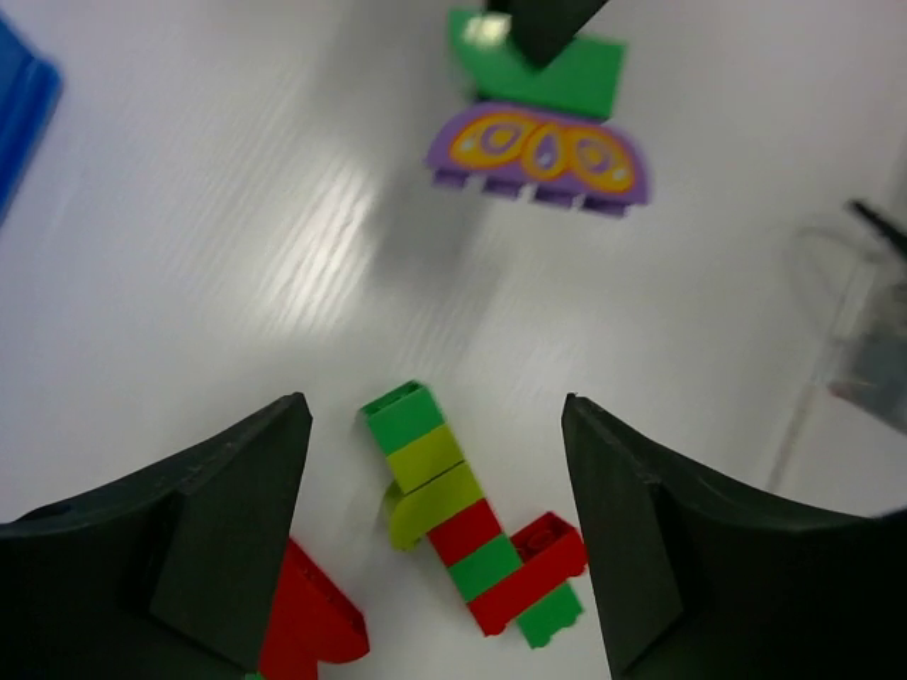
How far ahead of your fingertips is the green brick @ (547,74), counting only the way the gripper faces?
Roughly 6.1cm
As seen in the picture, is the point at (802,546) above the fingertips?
No
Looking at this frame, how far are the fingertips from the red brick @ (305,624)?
Roughly 14.2cm
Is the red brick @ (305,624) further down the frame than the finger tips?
Yes
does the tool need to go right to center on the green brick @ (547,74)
Yes
